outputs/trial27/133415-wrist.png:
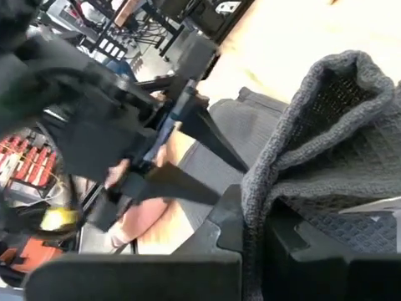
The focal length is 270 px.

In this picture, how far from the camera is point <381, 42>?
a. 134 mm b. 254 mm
b
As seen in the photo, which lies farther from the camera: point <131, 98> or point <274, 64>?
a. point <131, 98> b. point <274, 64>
b
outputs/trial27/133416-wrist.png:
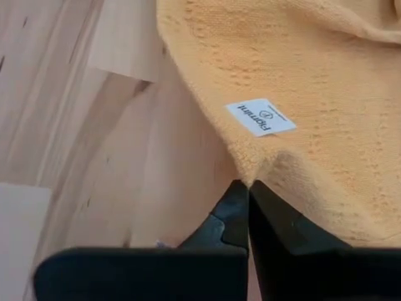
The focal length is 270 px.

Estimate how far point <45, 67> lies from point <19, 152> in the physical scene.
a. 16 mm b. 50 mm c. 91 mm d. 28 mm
b
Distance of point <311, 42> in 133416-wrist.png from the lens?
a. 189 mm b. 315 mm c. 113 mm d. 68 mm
a
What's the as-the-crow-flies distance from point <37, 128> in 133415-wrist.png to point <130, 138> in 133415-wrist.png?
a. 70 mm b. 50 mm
a
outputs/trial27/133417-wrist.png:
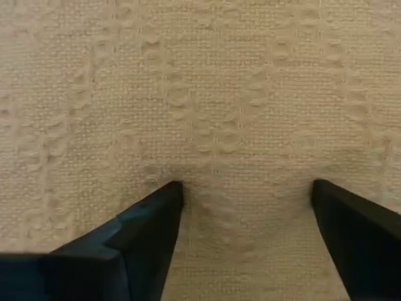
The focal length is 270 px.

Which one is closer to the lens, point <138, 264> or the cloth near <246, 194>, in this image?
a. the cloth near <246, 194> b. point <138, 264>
b
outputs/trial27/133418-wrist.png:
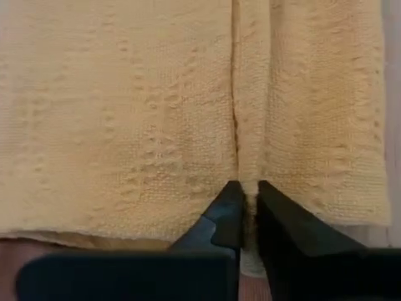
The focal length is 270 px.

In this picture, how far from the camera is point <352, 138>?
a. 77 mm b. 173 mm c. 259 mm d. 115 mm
d
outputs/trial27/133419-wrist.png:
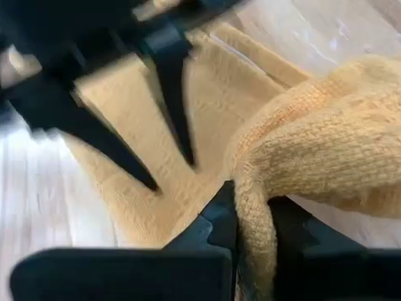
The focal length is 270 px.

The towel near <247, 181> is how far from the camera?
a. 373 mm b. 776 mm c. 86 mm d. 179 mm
c
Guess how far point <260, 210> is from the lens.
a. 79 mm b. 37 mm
a
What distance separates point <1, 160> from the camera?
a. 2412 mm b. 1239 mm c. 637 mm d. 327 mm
d
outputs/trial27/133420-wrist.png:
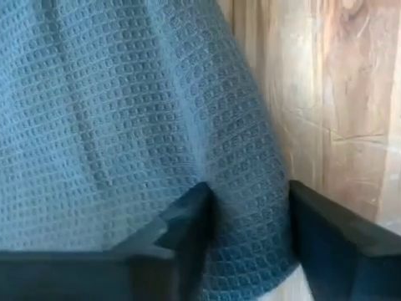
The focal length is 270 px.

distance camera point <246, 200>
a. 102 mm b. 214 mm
a
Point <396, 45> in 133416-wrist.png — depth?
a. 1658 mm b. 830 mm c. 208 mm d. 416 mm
c
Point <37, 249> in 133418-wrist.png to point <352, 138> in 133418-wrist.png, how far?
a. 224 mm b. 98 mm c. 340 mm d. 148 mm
d
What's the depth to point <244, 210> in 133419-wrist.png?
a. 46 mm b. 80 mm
b
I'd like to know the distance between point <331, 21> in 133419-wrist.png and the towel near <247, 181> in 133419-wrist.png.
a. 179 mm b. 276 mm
a
